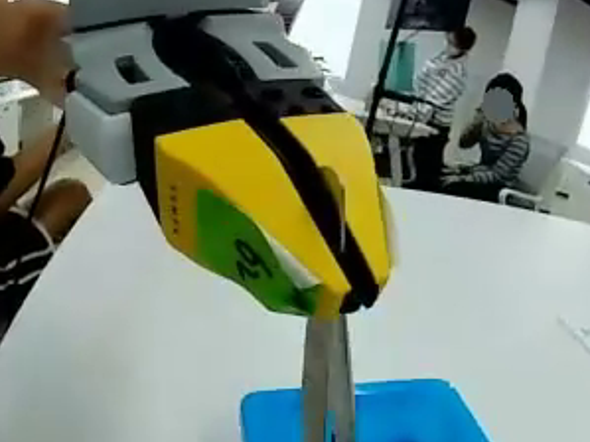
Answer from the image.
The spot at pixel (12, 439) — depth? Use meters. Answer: 0.193
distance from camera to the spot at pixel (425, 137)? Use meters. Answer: 2.380
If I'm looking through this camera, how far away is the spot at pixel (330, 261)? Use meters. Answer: 0.072
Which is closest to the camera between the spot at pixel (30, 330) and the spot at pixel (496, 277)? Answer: spot at pixel (30, 330)
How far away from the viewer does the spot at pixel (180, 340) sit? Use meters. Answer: 0.306
